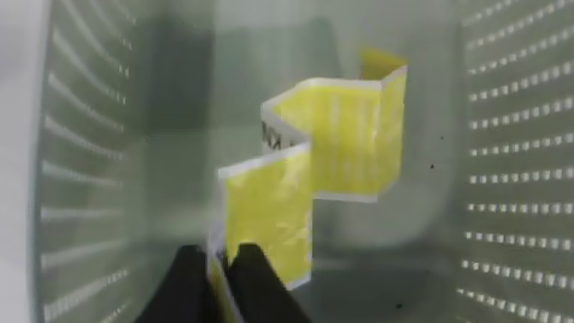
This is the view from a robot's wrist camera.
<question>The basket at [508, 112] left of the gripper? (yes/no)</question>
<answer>No.</answer>
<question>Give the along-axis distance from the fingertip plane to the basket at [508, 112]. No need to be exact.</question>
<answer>Around 12 cm forward.</answer>
